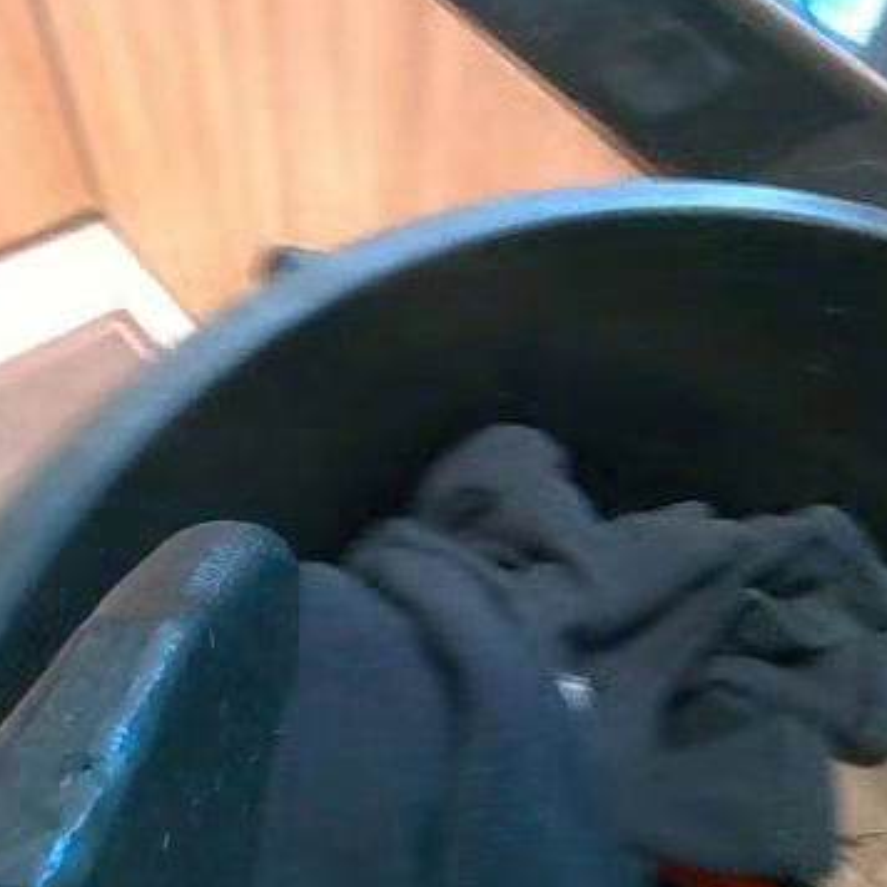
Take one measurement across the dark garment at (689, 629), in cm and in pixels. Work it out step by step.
Real size ≈ 12.9 cm
Endpoints: (485, 432), (829, 765)
Size in pixels = √((829 - 485)² + (765 - 432)²) = 479 px
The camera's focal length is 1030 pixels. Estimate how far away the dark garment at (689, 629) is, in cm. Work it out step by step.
Distance from the camera = focal length · real size / size in pixels = 1030 · 12.9 / 479 = 27.7 cm
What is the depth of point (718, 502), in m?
0.343
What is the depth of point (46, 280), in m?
1.263
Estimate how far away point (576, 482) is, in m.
0.322
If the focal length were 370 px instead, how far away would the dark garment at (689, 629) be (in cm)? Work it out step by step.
Distance from the camera = focal length · real size / size in pixels = 370 · 12.9 / 479 = 10.0 cm
